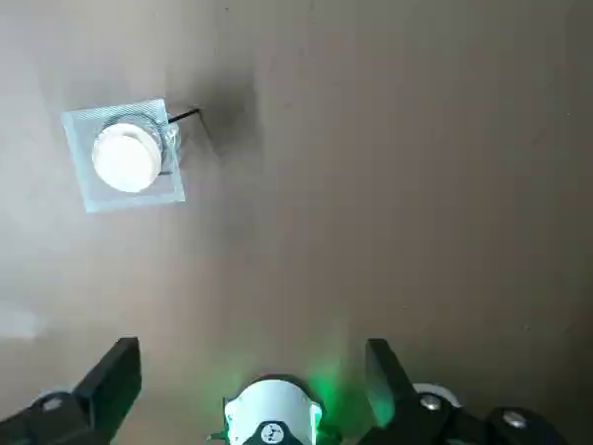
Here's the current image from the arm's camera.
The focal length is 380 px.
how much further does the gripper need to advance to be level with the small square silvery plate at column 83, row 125 31.6 centimetres
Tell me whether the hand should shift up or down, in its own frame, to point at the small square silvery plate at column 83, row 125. Up
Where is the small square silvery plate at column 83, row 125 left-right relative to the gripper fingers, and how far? Left 22.5 centimetres
